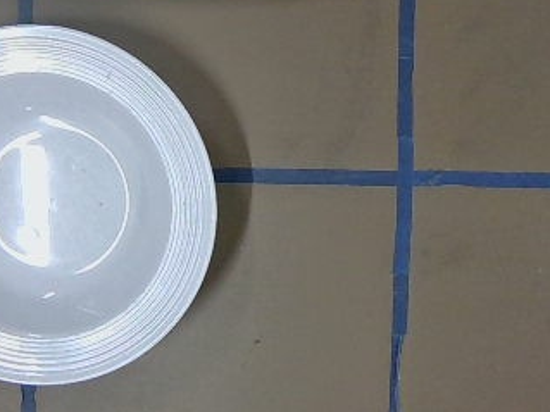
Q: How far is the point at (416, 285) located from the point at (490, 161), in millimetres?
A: 93 millimeters or so.
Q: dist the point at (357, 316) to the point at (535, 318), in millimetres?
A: 115 millimeters
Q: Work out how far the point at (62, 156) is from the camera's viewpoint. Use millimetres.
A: 525 millimeters.
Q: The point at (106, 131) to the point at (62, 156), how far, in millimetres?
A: It comes to 34 millimeters.
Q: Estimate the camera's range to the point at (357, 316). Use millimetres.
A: 527 millimeters from the camera.
